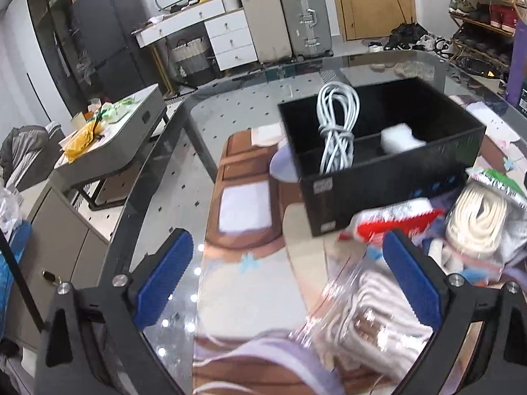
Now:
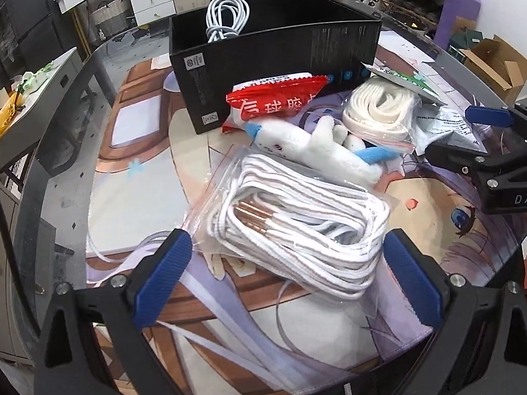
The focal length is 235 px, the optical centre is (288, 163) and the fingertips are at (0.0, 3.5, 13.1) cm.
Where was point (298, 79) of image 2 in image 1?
[421, 213]
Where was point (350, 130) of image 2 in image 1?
[452, 249]
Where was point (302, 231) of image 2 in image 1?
[403, 342]
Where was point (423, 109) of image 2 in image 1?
[511, 211]
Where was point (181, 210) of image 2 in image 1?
[299, 314]
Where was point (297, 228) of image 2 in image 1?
[400, 340]
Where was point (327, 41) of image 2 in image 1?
[440, 157]
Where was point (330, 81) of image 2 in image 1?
[437, 187]
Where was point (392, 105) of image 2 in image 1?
[488, 219]
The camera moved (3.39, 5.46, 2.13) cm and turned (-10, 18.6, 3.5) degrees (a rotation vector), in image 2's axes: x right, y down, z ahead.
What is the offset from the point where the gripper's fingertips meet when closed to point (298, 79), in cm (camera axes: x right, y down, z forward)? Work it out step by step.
Same point in image 1: (421, 213)
Lens distortion: too large to triangulate
Estimated depth ~ 13.9 cm
Right of the camera ~ 0.7 cm
Down from the camera ~ -5.2 cm
Offset = (right, down, depth) - fingertips = (0.7, -5.2, 13.9) - (0.0, 3.5, 13.1) = (0.7, -8.7, 0.8) cm
Between the fingers? no
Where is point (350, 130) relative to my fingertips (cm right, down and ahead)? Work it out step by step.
Same point in image 1: (452, 249)
Lens distortion: too large to triangulate
Estimated depth ~ 16.6 cm
Right of the camera = (x - centre x) * depth / focal length = (350 - 288) * 16.6 / 235 = 4.4 cm
Down from the camera = (y - centre y) * depth / focal length = (130 - 163) * 16.6 / 235 = -2.3 cm
Offset = (right, down, depth) - fingertips = (4.4, -2.3, 16.6) - (0.0, 3.5, 13.1) = (4.4, -5.8, 3.5) cm
Between the fingers? no
